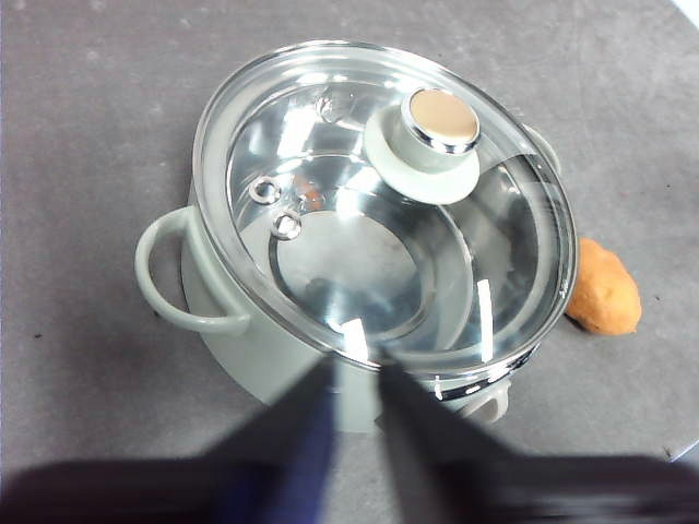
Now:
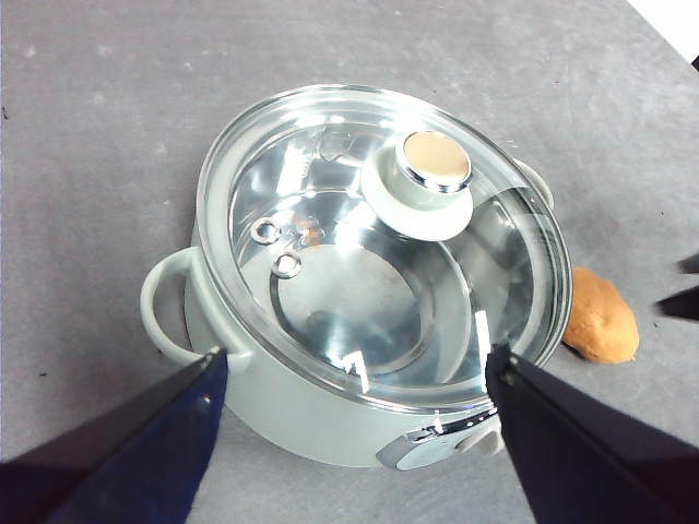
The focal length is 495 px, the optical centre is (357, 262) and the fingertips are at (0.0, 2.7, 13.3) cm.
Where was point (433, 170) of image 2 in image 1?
[440, 129]
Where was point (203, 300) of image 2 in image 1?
[200, 262]
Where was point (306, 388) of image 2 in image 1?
[306, 352]
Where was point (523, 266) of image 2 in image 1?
[527, 236]
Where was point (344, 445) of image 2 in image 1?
[344, 410]
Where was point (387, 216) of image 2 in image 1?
[390, 178]
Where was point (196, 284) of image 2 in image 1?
[192, 245]
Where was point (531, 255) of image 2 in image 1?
[537, 225]
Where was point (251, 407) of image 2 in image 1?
[250, 372]
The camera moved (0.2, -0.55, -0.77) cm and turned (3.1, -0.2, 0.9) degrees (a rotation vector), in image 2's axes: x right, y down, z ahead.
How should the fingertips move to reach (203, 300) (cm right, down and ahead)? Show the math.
Same point in image 1: (200, 262)
Lens distortion: small
Corrected for the turn = (200, 262) rotated by (-3.1, 0.2, -0.9) degrees = (202, 291)
Shift in y = 291 − 300 = -9 px, too small to triangulate
Depth by eye ≈ 26.8 cm
Right of the camera = (x − centre x) × depth / focal length = (203 − 357) × 26.8 / 495 = -8.3 cm
Down from the camera = (y − centre y) × depth / focal length = (300 − 262) × 26.8 / 495 = 2.1 cm
Offset = (right, down, depth) − fingertips = (-8.3, 2.1, 26.8) − (0.0, 2.7, 13.3) = (-8.3, -0.6, 13.5) cm
Between the fingers? no
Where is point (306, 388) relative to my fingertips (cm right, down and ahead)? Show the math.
Same point in image 1: (306, 352)
Lens distortion: small
Corrected for the turn = (306, 352) rotated by (-3.1, 0.2, -0.9) degrees = (309, 381)
Shift in y = 381 − 388 = -7 px, too small to triangulate
Depth by eye ≈ 24.7 cm
Right of the camera = (x − centre x) × depth / focal length = (306 − 357) × 24.7 / 495 = -2.5 cm
Down from the camera = (y − centre y) × depth / focal length = (388 − 262) × 24.7 / 495 = 6.3 cm
Offset = (right, down, depth) − fingertips = (-2.5, 6.3, 24.7) − (0.0, 2.7, 13.3) = (-2.5, 3.6, 11.4) cm
Between the fingers? no
